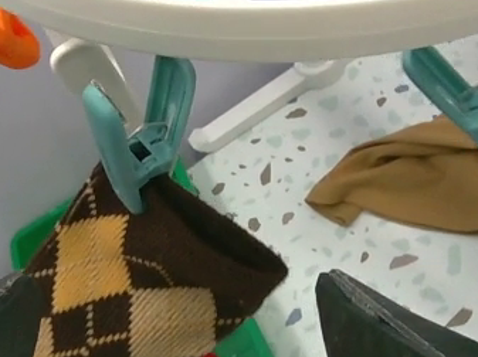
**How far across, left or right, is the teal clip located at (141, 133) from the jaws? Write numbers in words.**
One centimetre left

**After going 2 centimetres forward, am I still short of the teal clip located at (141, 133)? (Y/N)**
Y

